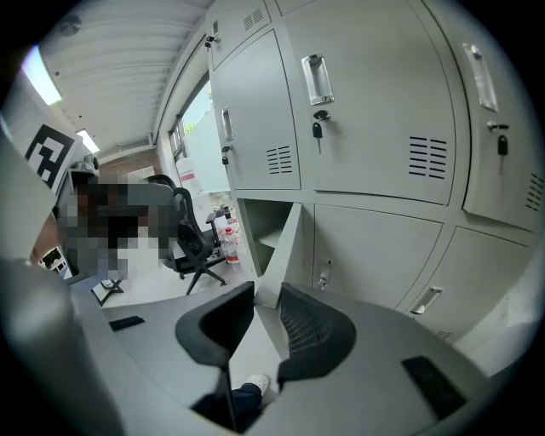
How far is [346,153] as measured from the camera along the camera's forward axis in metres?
0.19

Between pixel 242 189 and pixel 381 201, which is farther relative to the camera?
pixel 242 189

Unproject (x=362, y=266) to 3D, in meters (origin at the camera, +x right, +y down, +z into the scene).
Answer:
(0.213, 0.106, 0.251)

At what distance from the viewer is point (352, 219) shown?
23.1 centimetres

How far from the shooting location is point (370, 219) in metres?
0.21

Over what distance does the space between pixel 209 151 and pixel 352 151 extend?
2.15 meters

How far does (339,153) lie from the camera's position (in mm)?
200

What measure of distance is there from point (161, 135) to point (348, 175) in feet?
14.05

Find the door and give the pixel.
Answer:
[286, 247]

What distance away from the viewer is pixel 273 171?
0.31m

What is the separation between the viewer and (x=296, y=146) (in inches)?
9.66

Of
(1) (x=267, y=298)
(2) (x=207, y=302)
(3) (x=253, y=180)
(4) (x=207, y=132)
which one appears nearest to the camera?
(2) (x=207, y=302)

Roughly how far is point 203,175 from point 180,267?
1844mm

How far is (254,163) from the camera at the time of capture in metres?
0.34

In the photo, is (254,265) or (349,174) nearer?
(349,174)

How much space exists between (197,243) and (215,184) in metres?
1.37

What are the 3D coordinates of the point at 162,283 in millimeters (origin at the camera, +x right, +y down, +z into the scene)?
(-1439, 852, 1316)

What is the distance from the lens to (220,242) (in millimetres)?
1307
